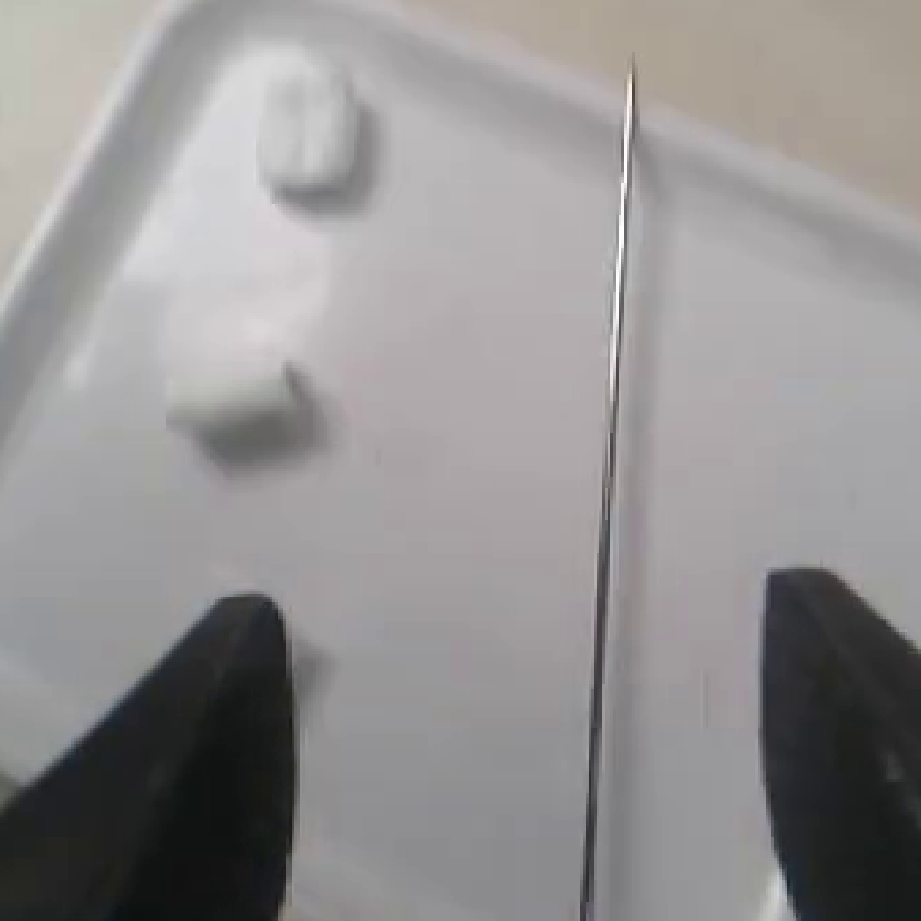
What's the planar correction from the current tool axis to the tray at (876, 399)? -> right 86 millimeters / down 53 millimeters
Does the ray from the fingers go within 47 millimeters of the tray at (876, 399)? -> nope
